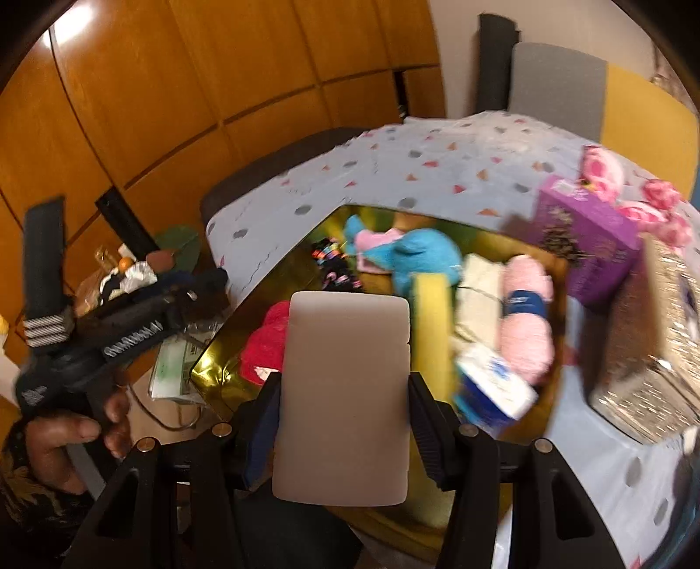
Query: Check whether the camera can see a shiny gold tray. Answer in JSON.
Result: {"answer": true}
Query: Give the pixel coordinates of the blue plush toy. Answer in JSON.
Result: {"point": [420, 258]}
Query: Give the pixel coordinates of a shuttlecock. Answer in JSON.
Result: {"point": null}
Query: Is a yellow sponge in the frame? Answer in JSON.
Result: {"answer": true}
